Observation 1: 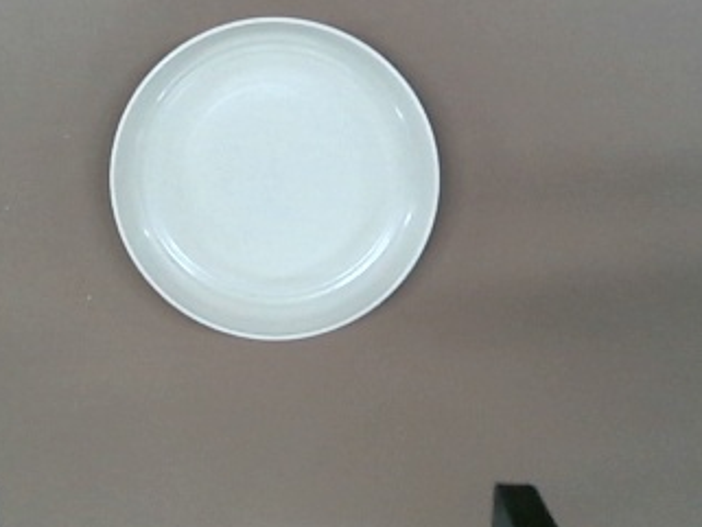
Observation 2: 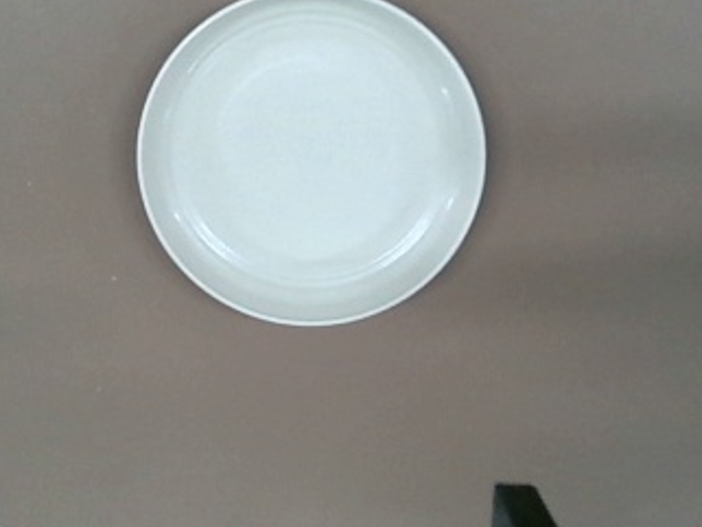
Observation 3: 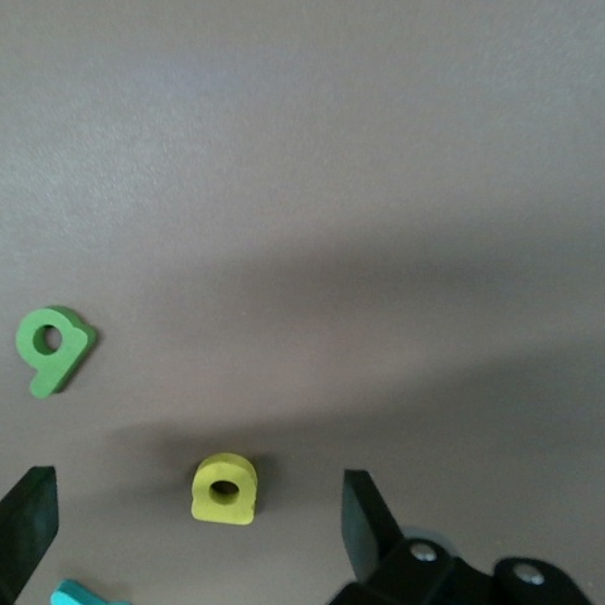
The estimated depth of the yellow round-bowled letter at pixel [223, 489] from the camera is 191 mm.
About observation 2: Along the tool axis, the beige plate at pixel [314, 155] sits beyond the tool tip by 345 mm.
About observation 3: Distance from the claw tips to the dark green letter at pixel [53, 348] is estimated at 76 mm.
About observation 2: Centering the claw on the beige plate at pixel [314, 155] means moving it 18 mm to the right and 44 mm up.
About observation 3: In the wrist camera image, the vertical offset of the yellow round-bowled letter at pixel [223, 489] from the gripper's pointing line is 16 mm down.
